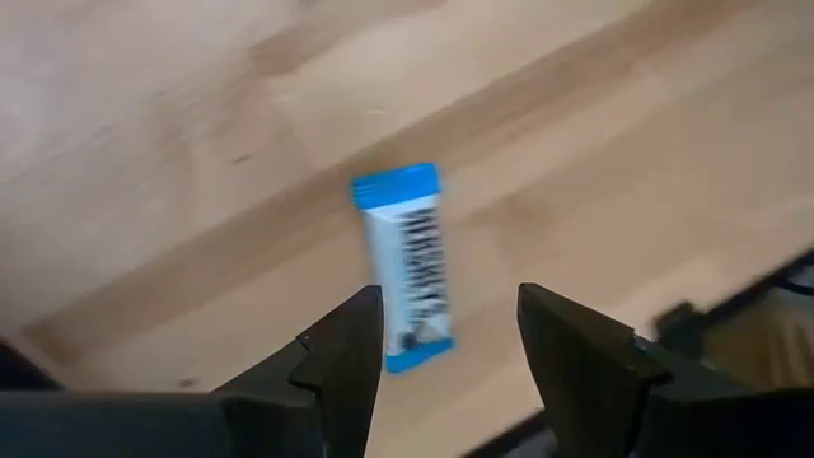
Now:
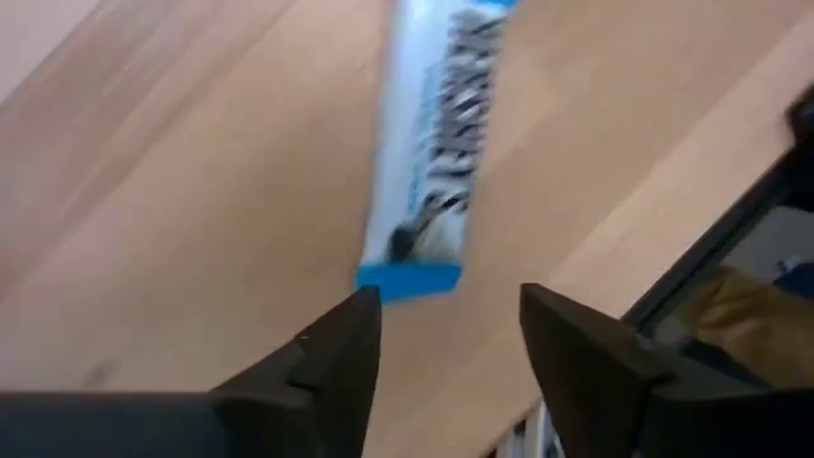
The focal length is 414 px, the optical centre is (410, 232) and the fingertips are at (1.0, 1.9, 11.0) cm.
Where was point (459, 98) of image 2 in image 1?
[421, 256]
